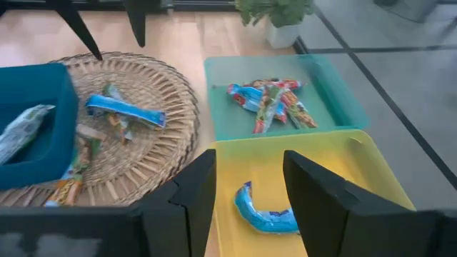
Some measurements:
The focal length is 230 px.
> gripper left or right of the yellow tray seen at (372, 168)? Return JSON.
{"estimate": "left"}
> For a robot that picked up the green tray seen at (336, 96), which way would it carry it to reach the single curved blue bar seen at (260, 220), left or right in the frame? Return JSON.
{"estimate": "left"}
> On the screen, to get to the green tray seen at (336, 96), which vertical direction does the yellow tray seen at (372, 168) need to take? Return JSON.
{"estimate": "up"}
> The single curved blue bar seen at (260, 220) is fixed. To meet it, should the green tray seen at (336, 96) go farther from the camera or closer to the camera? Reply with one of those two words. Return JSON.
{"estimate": "closer"}
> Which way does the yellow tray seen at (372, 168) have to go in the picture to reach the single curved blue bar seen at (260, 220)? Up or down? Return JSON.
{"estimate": "down"}
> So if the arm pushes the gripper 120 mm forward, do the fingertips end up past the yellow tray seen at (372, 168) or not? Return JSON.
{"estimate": false}
